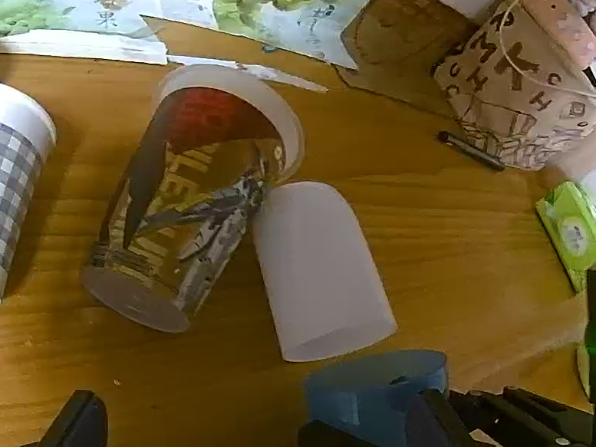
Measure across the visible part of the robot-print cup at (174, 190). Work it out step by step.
Real size ≈ 6.2 cm
Edges: (126, 169), (249, 222)
Size in pixels = √((249 − 126)² + (222 − 169)²) = 134 px
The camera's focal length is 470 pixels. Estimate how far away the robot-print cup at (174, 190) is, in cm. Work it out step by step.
Distance from the camera = focal length × real size ÷ size in pixels = 470 × 6.2 ÷ 134 = 21.7 cm
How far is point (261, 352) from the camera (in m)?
0.257
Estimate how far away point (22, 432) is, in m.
0.182
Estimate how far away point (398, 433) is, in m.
0.183
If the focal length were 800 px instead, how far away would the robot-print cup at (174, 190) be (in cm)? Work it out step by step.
Distance from the camera = focal length × real size ÷ size in pixels = 800 × 6.2 ÷ 134 = 37.0 cm
